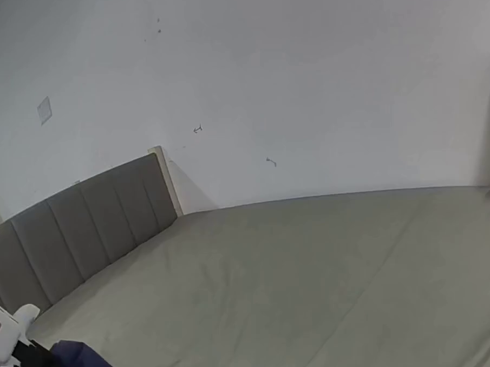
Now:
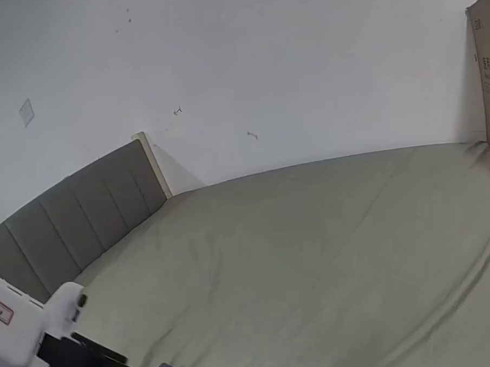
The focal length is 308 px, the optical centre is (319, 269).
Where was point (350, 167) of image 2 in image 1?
[369, 203]
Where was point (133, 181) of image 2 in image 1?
[145, 195]
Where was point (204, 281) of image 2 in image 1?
[218, 309]
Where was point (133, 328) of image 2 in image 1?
[137, 350]
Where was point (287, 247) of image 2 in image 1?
[307, 281]
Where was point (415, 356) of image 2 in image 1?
out of view
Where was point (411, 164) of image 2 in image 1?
[432, 205]
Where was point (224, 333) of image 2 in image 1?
out of view
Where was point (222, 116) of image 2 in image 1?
[243, 139]
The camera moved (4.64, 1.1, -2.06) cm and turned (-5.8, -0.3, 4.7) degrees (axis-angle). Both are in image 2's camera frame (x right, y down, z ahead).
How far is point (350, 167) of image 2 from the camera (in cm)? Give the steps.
Same point in image 1: (369, 203)
Lens distortion: small
Corrected for the turn = (369, 203) rotated by (5.8, 0.3, -4.7) degrees = (365, 165)
Disparity in x = 365 - 350 = 15 px
Pixels from centre = 365 - 319 = 46 px
Depth = (focal length * move right - pixels from centre * move ahead) / disparity = (308 * 4.64 - 46 * (-2.06)) / 15 = (1429.12 - (-94.76)) / 15 = 1523.88 / 15 = 101.6 cm
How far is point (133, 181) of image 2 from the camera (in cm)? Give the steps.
Same point in image 1: (145, 195)
Lens distortion: too large to triangulate
Depth by eye ~ 124.6 cm
